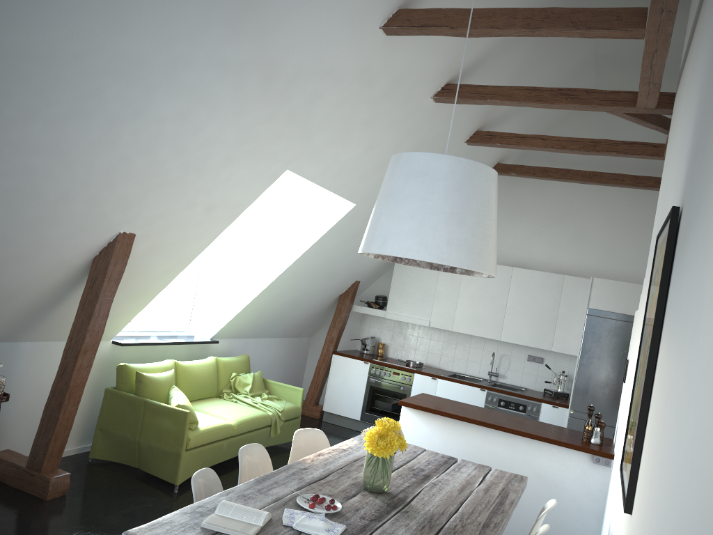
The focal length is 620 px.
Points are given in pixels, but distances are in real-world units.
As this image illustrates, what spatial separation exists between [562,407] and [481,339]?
1463 mm

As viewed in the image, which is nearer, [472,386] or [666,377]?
[666,377]

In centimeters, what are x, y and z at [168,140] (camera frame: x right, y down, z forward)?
(-113, -77, 372)

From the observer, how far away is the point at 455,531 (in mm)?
2768

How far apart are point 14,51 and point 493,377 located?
6568 millimetres

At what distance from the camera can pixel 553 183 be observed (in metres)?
7.85

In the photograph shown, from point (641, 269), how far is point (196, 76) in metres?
5.93

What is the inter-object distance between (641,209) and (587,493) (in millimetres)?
4085

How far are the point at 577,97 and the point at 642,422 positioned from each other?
3203 mm

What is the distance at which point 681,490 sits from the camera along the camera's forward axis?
1282mm

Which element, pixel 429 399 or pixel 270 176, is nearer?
pixel 270 176

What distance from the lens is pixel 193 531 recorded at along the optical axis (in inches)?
89.9

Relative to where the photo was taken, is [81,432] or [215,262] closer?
[81,432]

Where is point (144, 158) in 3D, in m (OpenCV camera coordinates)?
(-1.28, -0.66, 3.72)

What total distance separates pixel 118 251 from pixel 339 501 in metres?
2.34

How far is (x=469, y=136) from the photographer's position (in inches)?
256

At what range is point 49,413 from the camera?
422 centimetres

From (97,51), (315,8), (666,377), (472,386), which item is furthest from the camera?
(472,386)

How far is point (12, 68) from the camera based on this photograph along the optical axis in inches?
107

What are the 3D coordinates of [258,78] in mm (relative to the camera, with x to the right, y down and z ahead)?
(-596, -1153, 3765)

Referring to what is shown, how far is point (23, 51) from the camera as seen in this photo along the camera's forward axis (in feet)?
8.84

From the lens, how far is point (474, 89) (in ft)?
16.9

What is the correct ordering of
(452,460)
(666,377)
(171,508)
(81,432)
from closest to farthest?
1. (666,377)
2. (452,460)
3. (171,508)
4. (81,432)
